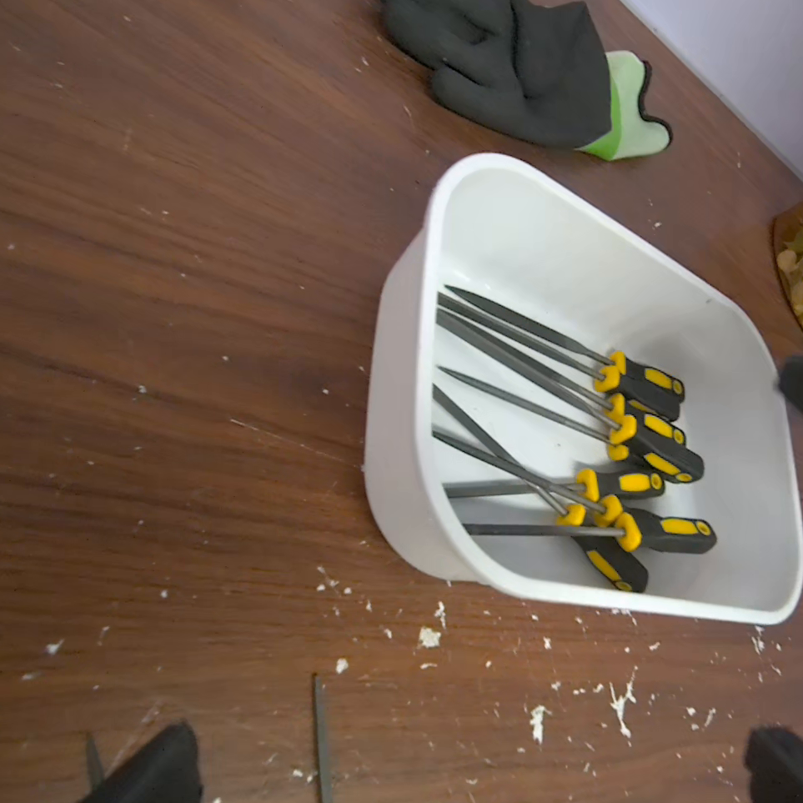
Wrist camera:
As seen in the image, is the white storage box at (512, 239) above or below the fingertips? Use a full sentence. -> In the image, the white storage box at (512, 239) is above the fingertips.
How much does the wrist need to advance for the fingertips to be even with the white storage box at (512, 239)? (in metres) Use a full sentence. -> To be level with the white storage box at (512, 239), the gripper must still advance 0.21 m.
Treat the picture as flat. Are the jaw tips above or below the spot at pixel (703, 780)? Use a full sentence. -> The jaw tips appear above the spot at pixel (703, 780) in the picture.
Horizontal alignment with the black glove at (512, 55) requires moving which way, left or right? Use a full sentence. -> To bring the tool in line with the black glove at (512, 55), nudge it right.
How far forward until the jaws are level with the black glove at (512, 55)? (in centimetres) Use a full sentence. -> Ignoring sideways offset, the black glove at (512, 55) is ahead of the fingertips along the tool axis by 33 cm.
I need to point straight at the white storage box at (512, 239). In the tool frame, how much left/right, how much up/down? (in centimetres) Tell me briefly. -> Move 2 cm right and 4 cm up.
